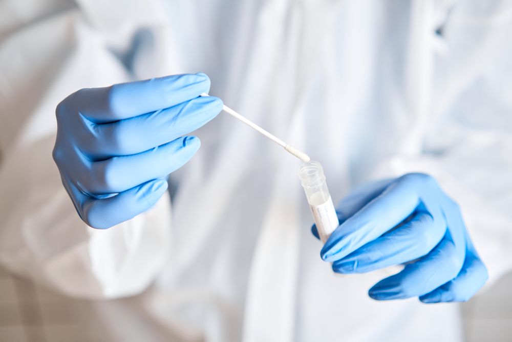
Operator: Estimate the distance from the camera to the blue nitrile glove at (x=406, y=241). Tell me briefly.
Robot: Roughly 46.5 centimetres.
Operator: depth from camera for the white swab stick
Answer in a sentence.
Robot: Its depth is about 42.3 centimetres.
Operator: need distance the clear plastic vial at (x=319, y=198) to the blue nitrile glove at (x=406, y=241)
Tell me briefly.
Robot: Around 6.7 centimetres.
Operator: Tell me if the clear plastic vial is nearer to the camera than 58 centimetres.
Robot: yes
